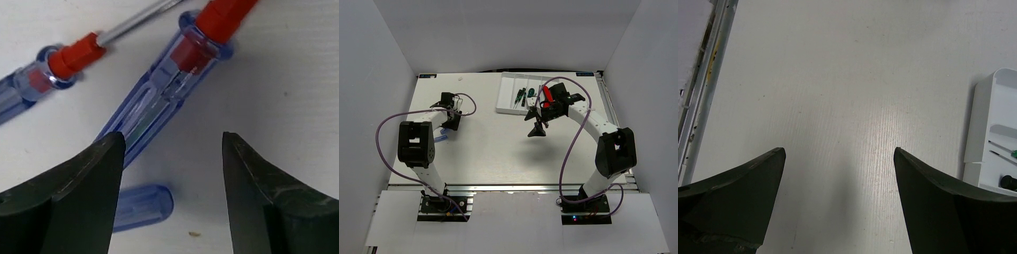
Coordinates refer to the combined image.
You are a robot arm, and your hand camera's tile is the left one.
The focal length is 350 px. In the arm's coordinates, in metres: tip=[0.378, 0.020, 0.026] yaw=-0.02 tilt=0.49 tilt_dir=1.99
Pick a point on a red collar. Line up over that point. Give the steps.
Red collar: at (232, 3)
Where the gripper would land: (180, 123)
Offset right in the image ≈ 0.023 m
Offset up in the image ≈ 0.058 m
Image right, in the arm's axes = (cos(yaw), sin(yaw)) = (cos(-0.02), sin(-0.02)) = (1.000, -0.020)
Image up, in the arm's axes = (-sin(yaw), cos(yaw)) = (0.020, 1.000)
Move = offset right × image right + offset up × image up = 0.023 × (1.000, -0.020) + 0.058 × (0.020, 1.000) = (0.024, 0.058) m
Goal = tip + move = (0.378, 0.020) + (0.024, 0.058) = (0.402, 0.078) m
Distance to move = √(0.024² + 0.058²) = 0.063 m
Lined up to begin with (within 0.02 m)? 0.063 ≥ 0.02, so no
